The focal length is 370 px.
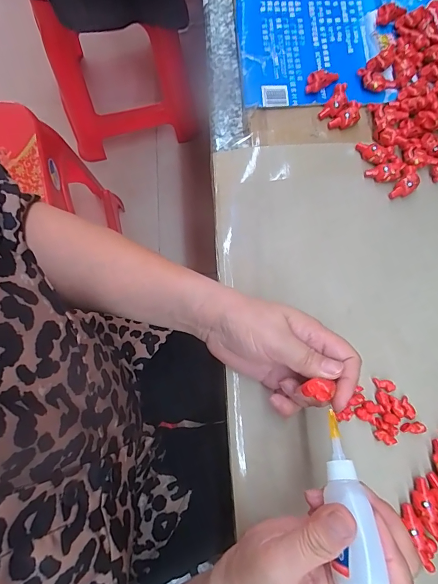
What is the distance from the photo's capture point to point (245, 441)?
305mm

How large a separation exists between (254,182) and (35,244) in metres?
0.201

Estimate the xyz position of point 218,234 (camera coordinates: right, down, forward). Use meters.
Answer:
(0.000, -0.054, 0.344)

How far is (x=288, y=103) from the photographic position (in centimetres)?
37.0

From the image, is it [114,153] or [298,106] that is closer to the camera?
[298,106]

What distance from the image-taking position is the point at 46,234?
300 mm

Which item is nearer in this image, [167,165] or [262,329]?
[262,329]

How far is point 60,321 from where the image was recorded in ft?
0.759

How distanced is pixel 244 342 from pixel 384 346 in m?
0.140

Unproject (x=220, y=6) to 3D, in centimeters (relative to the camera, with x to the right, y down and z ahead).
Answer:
(0.2, -31.5, 40.5)

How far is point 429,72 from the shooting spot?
0.370m

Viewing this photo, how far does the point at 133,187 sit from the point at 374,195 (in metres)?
1.040

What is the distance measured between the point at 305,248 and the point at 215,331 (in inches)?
4.74

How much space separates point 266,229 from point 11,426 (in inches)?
9.95

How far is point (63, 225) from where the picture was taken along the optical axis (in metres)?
0.306

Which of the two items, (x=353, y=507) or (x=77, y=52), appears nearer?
(x=353, y=507)

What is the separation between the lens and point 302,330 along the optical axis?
26.6 centimetres

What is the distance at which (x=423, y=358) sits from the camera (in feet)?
1.050

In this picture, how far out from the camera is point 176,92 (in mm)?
1002

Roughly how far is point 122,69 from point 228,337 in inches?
51.69

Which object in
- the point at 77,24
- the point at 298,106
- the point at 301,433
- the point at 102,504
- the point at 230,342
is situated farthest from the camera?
the point at 77,24

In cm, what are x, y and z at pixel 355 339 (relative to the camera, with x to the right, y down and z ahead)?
(12.0, 4.2, 32.2)

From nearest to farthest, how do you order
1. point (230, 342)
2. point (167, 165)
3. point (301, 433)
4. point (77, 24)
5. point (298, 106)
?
1. point (230, 342)
2. point (301, 433)
3. point (298, 106)
4. point (77, 24)
5. point (167, 165)
